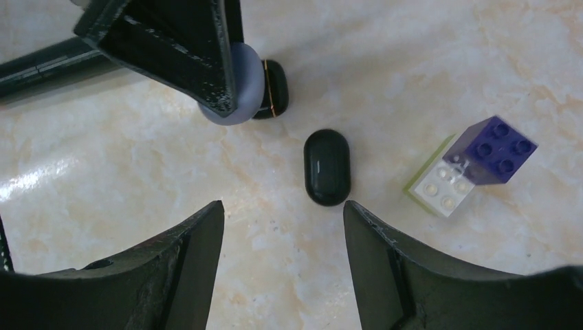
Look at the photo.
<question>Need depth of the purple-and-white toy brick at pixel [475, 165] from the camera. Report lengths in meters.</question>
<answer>0.192</answer>
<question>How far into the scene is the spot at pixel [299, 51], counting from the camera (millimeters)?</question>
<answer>285</answer>
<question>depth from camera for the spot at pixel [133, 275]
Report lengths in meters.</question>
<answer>0.064</answer>
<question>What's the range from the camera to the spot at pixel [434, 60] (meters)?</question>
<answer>0.271</answer>
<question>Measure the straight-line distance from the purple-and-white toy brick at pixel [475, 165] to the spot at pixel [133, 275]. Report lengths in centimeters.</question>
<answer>20.2</answer>
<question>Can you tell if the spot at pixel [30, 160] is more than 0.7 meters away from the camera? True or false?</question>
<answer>false</answer>
